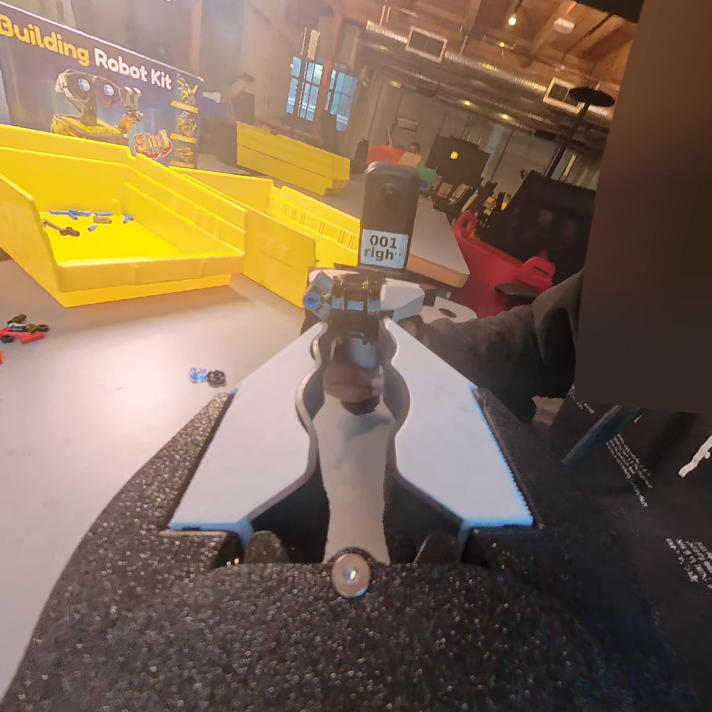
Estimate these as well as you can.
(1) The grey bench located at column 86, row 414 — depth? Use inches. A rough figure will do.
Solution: Maybe 10 inches.
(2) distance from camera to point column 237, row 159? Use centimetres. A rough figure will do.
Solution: That's 99 centimetres.
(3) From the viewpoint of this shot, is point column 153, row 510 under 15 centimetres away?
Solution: Yep
